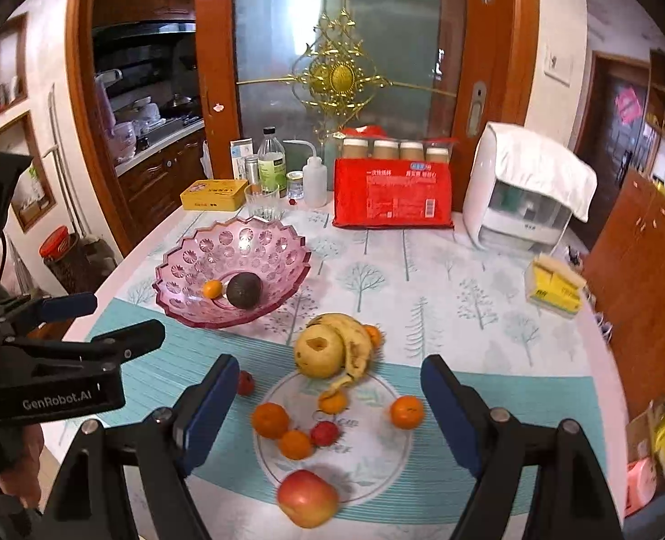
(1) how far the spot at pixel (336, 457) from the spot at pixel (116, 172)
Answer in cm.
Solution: roughly 144.1 cm
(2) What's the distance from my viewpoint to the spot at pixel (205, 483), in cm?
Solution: roughly 23.9 cm
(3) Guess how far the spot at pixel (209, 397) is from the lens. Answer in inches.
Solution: roughly 3.0 in
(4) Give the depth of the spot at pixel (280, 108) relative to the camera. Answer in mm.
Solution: roughly 685 mm
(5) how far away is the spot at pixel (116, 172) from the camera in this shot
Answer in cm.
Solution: roughly 97.5 cm
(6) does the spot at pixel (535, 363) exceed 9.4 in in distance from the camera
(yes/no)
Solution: yes
